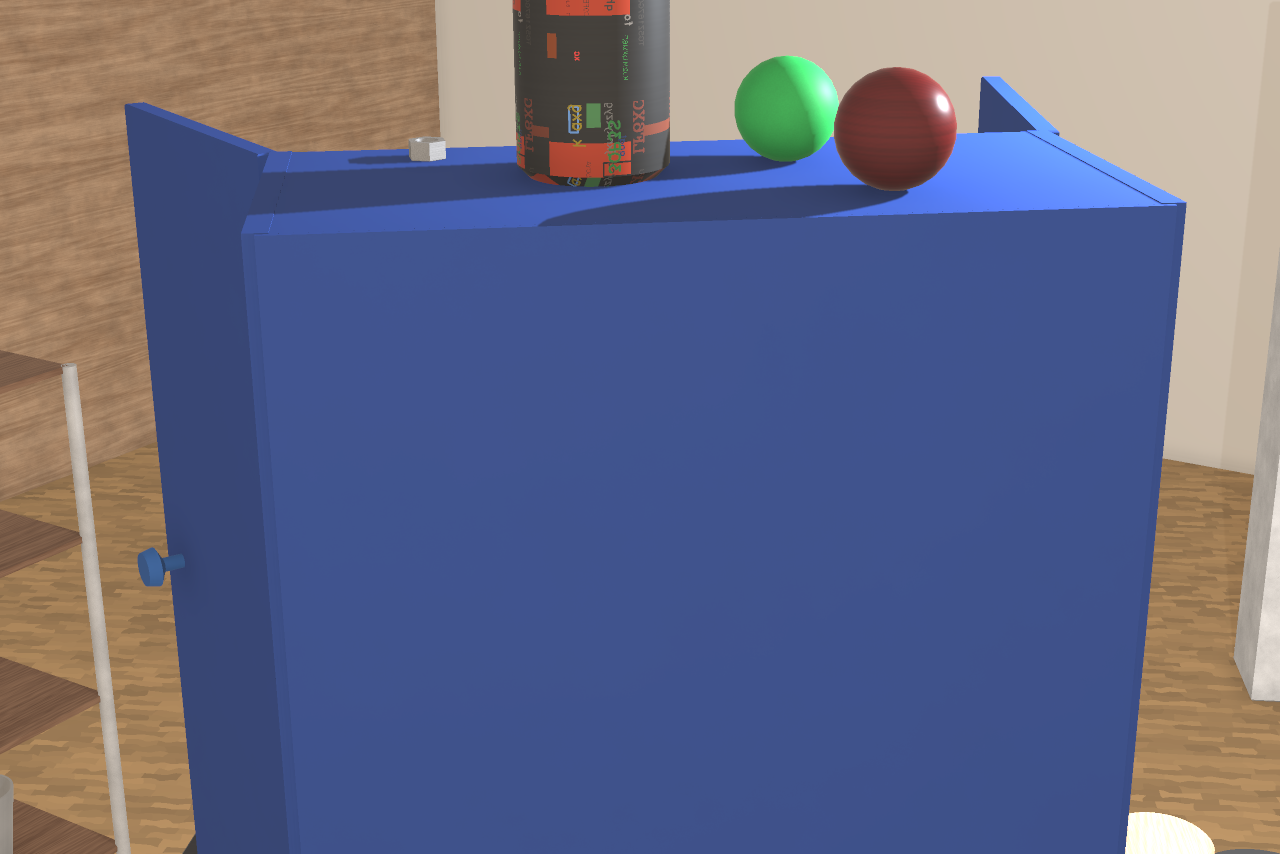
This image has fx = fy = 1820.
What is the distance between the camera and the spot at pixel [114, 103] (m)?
About 4.51 meters.
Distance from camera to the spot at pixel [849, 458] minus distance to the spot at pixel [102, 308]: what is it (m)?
About -3.67 meters.
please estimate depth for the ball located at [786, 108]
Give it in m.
About 0.97 meters.
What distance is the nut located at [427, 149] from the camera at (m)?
About 1.00 meters.
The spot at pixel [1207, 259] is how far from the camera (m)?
About 4.46 meters.
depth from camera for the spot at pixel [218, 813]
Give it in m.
About 1.32 meters.
